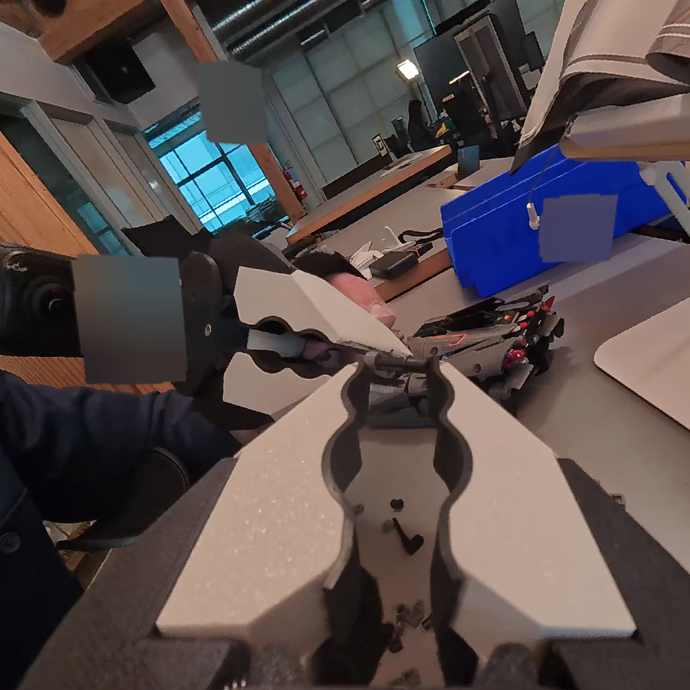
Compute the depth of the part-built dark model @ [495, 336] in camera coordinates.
35.8 cm.

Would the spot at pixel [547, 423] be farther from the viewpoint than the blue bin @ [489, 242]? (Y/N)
N.

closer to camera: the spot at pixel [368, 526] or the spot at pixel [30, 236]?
Pretty sure it's the spot at pixel [368, 526].

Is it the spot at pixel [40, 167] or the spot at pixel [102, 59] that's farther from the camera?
The spot at pixel [102, 59].

